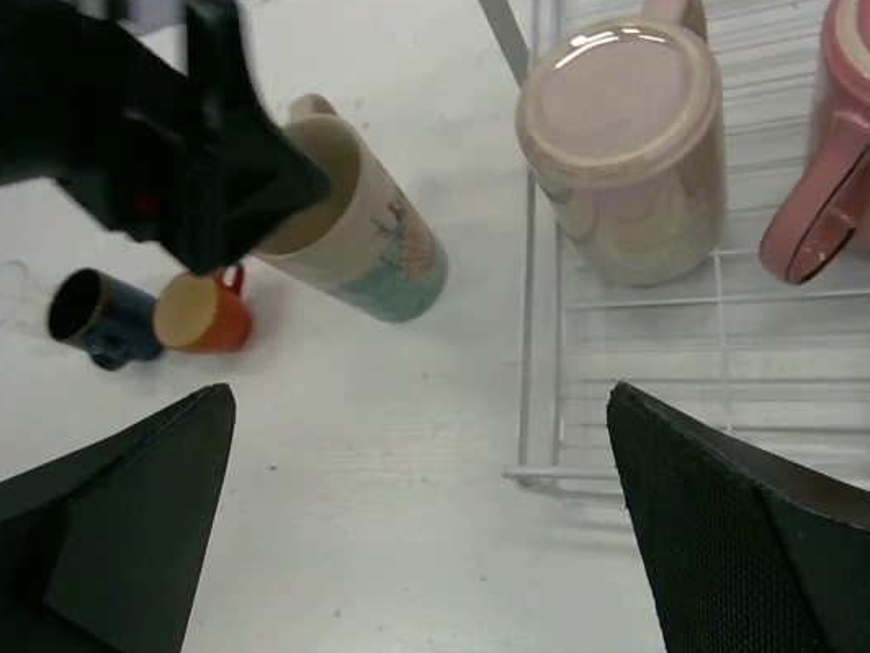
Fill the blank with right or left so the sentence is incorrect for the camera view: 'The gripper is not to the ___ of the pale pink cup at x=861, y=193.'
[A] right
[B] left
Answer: B
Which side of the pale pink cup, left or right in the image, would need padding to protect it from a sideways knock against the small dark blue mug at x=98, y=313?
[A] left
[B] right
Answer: A
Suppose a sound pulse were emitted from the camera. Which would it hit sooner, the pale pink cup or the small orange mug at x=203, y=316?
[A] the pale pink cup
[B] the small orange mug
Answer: A
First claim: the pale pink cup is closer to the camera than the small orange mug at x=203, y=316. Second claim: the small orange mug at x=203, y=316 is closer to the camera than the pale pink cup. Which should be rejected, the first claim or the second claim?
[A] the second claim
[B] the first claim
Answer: A
